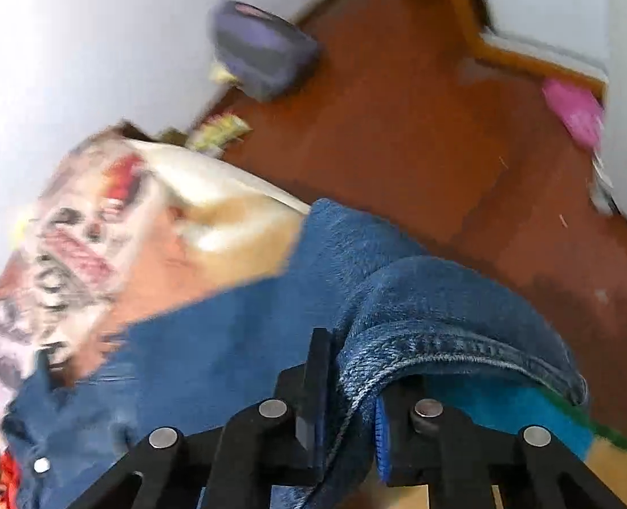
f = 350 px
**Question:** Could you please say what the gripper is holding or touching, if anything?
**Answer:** Blue denim fabric

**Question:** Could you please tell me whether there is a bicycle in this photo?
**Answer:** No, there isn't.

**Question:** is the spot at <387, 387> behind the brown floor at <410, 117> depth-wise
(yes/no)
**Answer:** no

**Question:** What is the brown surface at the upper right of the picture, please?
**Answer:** The floor

